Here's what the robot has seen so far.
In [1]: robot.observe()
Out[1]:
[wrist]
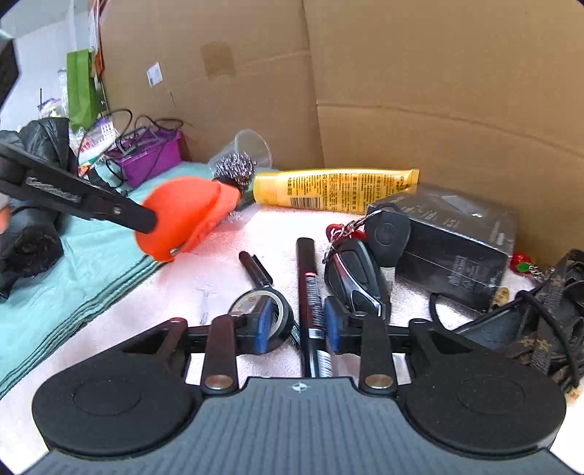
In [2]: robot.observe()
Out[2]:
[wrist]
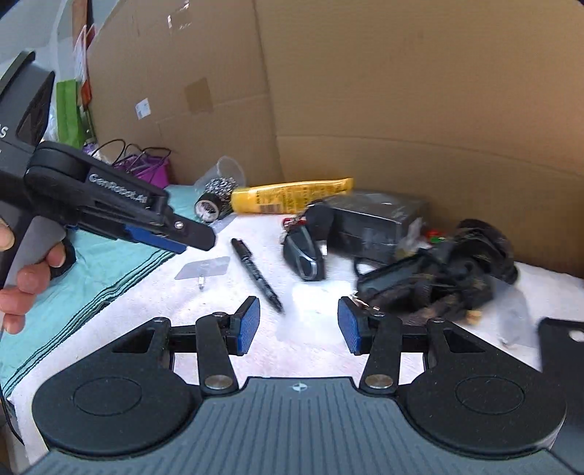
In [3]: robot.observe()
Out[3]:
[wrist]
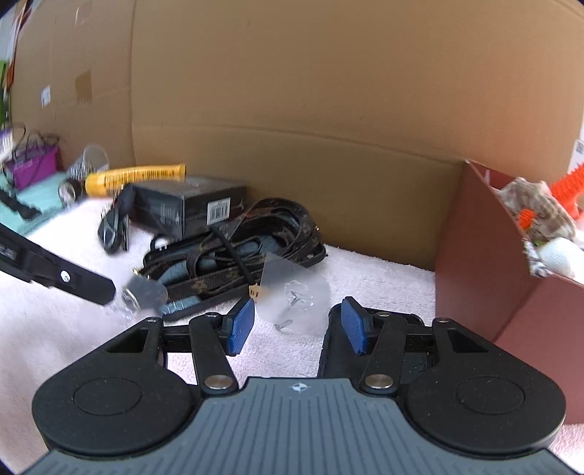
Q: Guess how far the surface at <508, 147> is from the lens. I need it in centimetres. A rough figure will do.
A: The camera is 19 cm from the surface at <508, 147>.
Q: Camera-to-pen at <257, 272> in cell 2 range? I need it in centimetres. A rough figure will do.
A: Maybe 25 cm.
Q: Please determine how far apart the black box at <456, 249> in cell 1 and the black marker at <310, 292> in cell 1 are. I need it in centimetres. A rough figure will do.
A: approx 9 cm
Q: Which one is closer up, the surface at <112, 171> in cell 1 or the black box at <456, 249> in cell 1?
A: The nearer one is the black box at <456, 249> in cell 1.
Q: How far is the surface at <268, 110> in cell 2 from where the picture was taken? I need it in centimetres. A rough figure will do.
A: About 35 cm from the camera.
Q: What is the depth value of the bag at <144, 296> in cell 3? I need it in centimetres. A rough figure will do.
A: The bag at <144, 296> in cell 3 sits about 15 cm away.
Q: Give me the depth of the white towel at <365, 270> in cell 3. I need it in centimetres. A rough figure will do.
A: It's 24 cm away.
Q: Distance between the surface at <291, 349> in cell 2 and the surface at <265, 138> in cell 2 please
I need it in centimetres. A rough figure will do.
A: Around 30 cm, point to point.
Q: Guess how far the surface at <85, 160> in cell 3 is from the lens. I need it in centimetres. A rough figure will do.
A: Somewhere near 33 cm.
